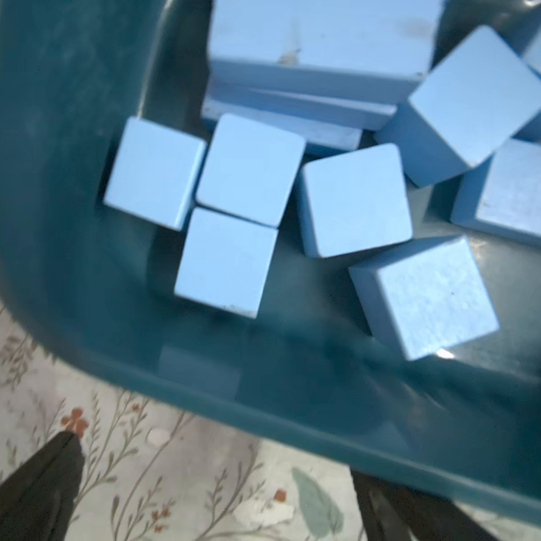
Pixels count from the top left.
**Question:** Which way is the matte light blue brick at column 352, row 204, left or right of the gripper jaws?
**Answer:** right

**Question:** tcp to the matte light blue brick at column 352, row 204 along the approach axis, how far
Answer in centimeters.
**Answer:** roughly 3.4 cm

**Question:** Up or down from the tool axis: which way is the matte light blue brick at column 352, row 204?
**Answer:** up

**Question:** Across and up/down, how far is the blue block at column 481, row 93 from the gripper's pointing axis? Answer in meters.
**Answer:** right by 0.077 m and up by 0.091 m

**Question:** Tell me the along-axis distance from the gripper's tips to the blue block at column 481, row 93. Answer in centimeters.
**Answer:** roughly 4.2 cm

